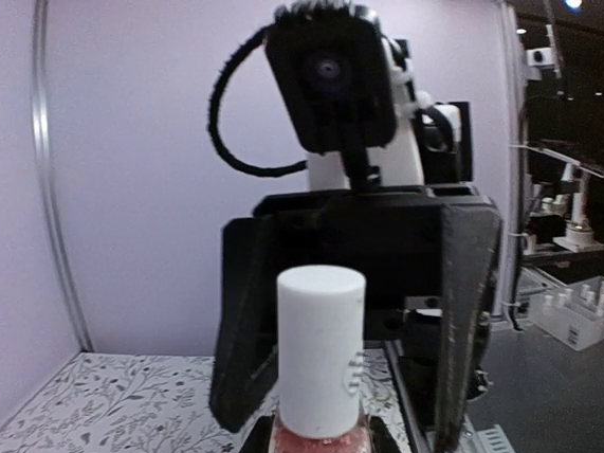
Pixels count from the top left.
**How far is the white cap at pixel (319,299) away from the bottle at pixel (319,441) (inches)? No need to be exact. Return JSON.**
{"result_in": 1}

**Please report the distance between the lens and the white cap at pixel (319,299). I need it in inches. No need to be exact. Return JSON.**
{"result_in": 2}

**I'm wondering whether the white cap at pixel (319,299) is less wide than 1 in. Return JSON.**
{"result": true}

